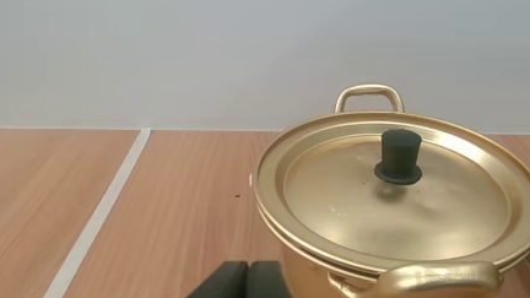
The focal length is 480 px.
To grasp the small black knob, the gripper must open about 2.1 centimeters.
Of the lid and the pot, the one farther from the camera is the lid.
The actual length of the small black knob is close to 3.3 centimeters.
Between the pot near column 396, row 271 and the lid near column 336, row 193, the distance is 8.1 centimeters.
